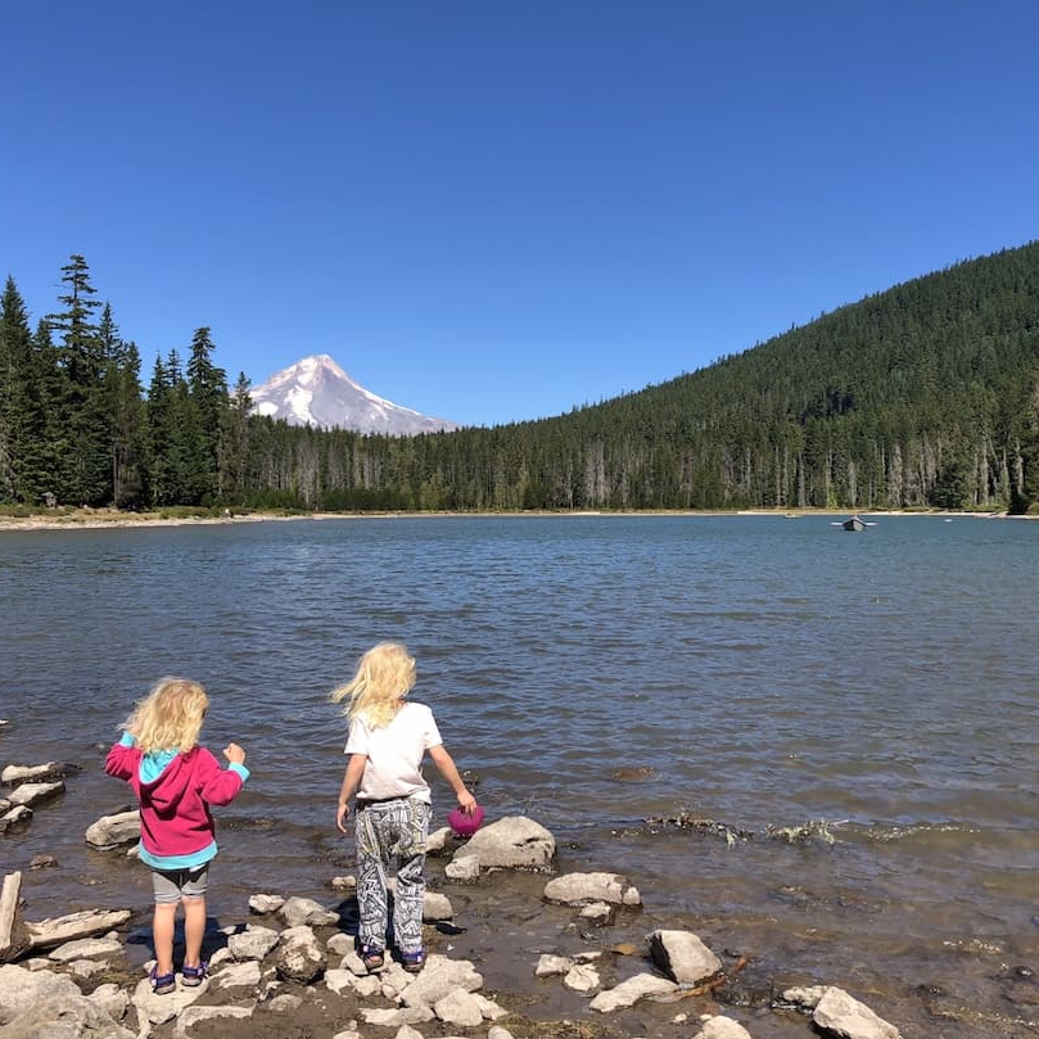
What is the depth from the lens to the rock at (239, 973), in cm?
602.3
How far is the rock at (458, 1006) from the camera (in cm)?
553.9
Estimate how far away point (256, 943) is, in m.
6.406
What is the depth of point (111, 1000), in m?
5.578
